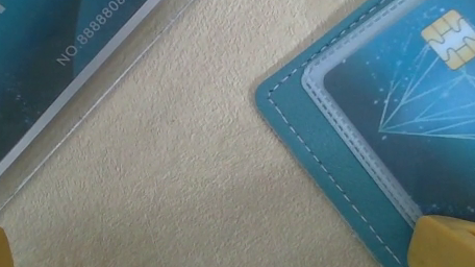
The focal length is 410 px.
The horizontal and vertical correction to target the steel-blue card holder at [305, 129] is 2.5 centimeters right and 1.9 centimeters up.
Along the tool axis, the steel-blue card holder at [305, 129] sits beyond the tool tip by 1.7 centimeters.
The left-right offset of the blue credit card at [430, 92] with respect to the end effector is 5.1 centimeters right.
